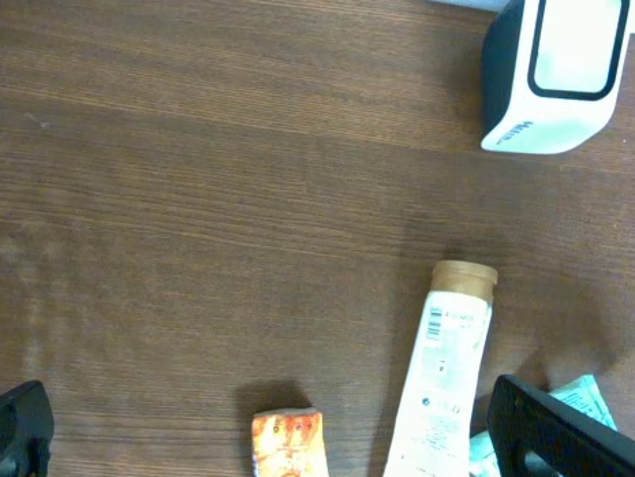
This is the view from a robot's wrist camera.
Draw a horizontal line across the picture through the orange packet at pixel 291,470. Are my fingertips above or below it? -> above
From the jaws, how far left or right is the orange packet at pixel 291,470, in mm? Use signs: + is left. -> -14
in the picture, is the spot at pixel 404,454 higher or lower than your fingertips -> lower
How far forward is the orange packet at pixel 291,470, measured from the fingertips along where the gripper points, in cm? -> 15.0
